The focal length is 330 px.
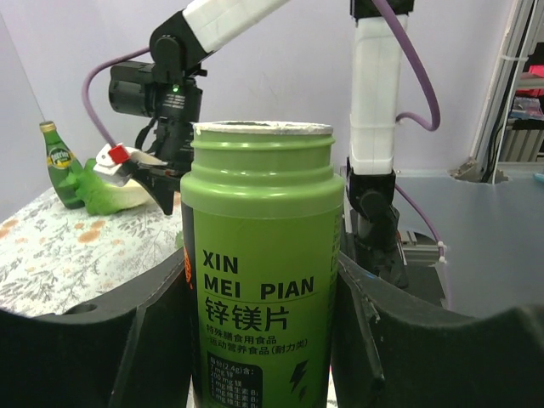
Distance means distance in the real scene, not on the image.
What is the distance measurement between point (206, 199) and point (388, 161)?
1.337ft

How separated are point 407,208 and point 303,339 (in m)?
0.61

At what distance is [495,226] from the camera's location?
57.5cm

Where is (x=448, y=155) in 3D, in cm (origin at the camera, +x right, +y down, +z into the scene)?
(41.4, -11.7, 74.8)

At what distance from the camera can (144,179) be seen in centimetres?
48.7

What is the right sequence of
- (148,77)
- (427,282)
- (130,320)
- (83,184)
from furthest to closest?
(83,184), (427,282), (148,77), (130,320)

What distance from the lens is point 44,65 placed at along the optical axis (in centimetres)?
76.9

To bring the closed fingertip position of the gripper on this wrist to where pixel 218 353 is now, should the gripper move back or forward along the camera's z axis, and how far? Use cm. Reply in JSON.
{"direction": "back", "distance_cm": 5.4}

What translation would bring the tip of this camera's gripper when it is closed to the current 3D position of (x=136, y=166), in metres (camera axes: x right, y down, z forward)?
(-0.158, -0.068, 0.261)

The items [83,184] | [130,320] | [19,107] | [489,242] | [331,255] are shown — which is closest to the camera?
[130,320]

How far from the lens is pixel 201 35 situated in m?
0.39

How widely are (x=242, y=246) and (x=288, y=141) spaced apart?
28mm

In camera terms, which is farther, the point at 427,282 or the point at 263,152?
the point at 427,282

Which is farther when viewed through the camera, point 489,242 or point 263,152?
point 489,242

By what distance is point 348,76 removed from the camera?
27.21 inches

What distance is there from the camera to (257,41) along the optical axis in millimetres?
678

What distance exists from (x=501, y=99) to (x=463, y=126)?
8.3 cm

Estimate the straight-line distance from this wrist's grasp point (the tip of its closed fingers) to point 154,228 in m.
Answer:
0.54

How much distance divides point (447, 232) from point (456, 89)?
0.31 metres

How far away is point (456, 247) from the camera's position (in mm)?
537

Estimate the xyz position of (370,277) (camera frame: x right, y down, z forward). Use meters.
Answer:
(0.031, 0.021, 0.098)

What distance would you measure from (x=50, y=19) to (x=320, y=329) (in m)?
0.90

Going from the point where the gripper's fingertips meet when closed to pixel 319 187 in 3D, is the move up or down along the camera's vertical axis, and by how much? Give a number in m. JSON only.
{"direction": "up", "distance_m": 0.023}

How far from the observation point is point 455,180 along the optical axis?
0.72 m

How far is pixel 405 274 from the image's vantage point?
48.7 cm

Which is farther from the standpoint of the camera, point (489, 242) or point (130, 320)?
point (489, 242)

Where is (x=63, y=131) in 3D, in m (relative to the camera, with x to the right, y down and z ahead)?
(-0.522, -0.196, 0.853)
